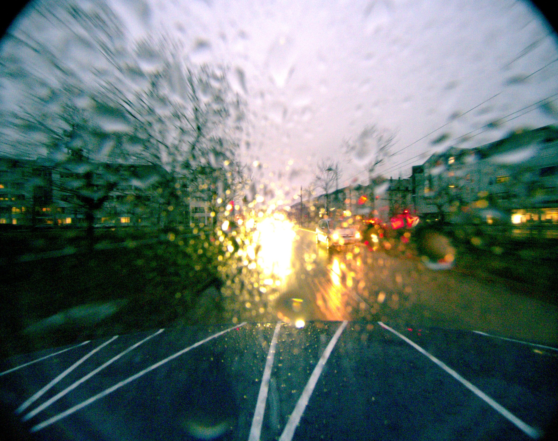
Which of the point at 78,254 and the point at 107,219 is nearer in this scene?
the point at 78,254

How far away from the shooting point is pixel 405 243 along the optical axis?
37.1ft

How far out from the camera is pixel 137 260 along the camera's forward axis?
785 cm

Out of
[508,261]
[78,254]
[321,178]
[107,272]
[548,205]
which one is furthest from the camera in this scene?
[548,205]

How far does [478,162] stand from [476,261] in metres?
51.2

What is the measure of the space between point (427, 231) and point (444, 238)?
723cm

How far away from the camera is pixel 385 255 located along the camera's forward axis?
28.1 feet

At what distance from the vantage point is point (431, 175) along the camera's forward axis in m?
45.1

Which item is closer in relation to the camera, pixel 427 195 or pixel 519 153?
pixel 519 153

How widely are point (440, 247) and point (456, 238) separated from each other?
6.19 m

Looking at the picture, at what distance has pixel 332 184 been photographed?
68.8 feet

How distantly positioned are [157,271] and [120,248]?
8.01 metres

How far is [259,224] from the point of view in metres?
53.7

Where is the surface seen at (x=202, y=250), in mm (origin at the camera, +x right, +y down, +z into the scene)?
(-4037, 1440, 10146)

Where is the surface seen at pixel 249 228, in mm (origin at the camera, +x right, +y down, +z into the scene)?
(-3830, 754, 24299)

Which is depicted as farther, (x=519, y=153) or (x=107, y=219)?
(x=107, y=219)

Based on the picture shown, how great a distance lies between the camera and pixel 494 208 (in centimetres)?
3878

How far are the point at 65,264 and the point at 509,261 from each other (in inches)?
613

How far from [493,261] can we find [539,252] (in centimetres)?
412

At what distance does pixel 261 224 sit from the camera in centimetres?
5384

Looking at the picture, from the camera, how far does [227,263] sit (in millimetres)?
7297

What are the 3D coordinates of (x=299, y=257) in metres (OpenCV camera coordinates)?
(0.87, 1.58, 8.94)

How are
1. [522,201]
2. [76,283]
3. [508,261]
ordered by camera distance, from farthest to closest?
[522,201] > [508,261] > [76,283]
